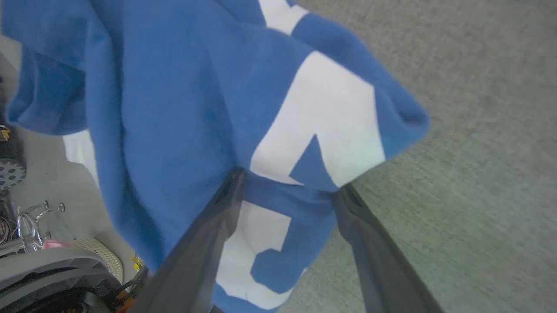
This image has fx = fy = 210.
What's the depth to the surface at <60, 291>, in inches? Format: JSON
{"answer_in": 8.4}
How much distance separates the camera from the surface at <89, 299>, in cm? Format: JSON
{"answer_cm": 22.9}
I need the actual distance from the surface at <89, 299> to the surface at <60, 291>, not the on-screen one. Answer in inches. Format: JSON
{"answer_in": 1.2}
